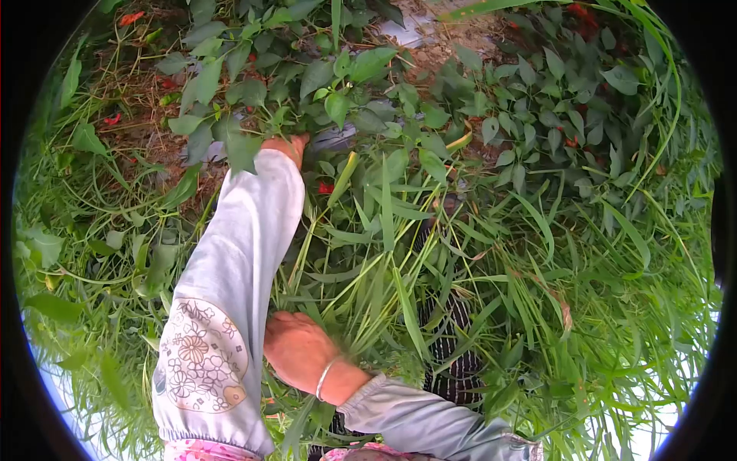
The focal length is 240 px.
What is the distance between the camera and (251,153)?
22.7 cm

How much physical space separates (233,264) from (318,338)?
0.430 ft

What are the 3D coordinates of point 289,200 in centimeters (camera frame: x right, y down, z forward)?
(-11.0, -4.1, 30.3)

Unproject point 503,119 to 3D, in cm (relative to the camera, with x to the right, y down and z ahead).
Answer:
(20.5, -17.3, 29.2)

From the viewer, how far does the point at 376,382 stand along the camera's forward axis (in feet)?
0.726

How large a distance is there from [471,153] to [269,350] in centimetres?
53.3

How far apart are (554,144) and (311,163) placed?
1.374 ft

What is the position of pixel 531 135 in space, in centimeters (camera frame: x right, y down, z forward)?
(24.3, -14.5, 27.5)

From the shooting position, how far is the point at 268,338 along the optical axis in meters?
0.230

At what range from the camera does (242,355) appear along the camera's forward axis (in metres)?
0.145

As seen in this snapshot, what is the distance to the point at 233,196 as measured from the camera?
0.240 metres

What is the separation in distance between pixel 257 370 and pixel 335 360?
102 millimetres

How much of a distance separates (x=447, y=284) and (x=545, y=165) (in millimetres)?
315

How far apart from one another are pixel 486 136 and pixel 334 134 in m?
0.287

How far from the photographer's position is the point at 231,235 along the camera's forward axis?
199 millimetres

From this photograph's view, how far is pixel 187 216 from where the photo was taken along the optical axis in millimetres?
469

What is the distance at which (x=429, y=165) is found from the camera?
27.3 cm

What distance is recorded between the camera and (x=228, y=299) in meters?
0.162
